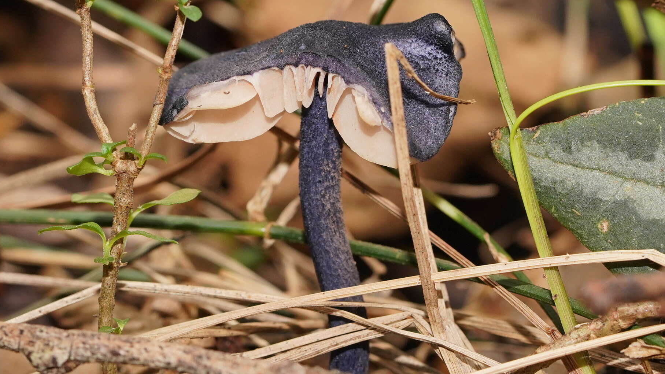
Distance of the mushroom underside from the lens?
Depth: 9.4 centimetres.
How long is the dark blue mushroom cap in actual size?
About 2.8 centimetres, I think.
